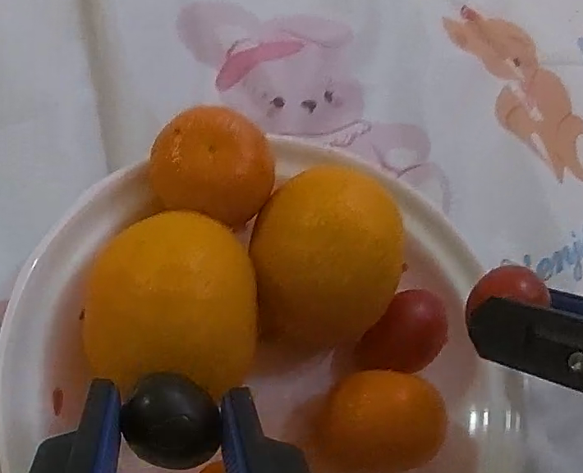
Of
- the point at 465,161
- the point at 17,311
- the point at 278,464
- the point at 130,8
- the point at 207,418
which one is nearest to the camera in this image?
the point at 278,464

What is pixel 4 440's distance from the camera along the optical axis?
0.402 ft

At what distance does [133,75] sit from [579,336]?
0.194 meters

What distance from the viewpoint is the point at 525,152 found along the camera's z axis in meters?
0.264

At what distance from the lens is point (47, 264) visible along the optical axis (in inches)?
5.95

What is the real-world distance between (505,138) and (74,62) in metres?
0.226

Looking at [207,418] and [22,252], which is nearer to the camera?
[207,418]

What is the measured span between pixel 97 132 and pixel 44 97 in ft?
0.098

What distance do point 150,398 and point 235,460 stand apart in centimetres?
2.9

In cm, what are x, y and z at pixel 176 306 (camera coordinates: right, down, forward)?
(-3.1, 1.9, 13.2)

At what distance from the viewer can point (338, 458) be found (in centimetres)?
15.7

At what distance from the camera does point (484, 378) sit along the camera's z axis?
194 millimetres

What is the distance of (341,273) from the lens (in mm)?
159

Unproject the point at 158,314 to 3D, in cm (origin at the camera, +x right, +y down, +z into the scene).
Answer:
(-3.5, 2.1, 13.0)

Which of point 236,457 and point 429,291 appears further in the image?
point 429,291

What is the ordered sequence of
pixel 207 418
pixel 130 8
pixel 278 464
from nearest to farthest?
1. pixel 278 464
2. pixel 207 418
3. pixel 130 8

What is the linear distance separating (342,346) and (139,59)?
6.04 inches

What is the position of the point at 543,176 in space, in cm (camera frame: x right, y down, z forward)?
(14.4, -3.5, 25.9)

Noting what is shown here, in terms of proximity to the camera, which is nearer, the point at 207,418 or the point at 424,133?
the point at 207,418

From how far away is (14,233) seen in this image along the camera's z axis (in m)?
0.163

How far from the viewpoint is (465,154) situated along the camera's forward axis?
0.252 metres

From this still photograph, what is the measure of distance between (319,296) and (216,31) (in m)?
0.158

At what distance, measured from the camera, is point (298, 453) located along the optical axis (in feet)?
0.304
